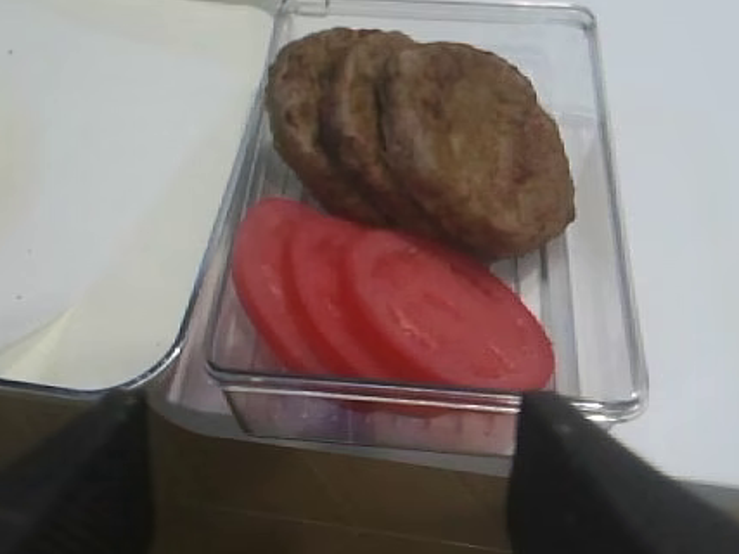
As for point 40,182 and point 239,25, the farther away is point 239,25.
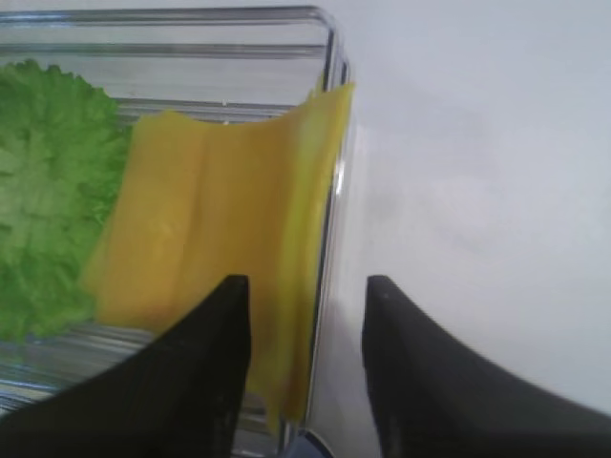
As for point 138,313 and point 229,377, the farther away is point 138,313.
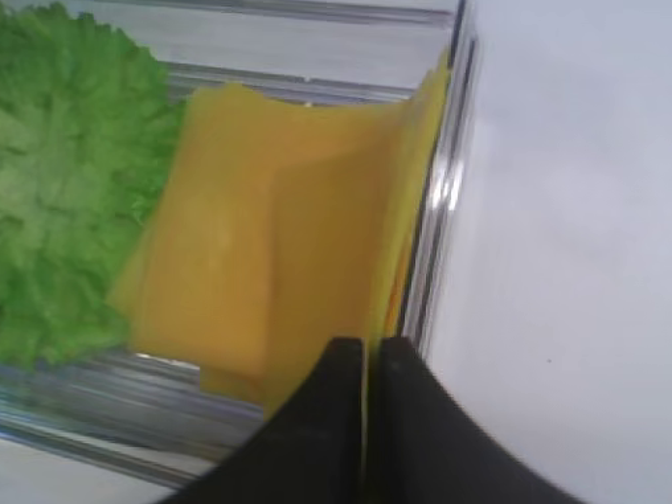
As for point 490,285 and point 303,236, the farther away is point 490,285.
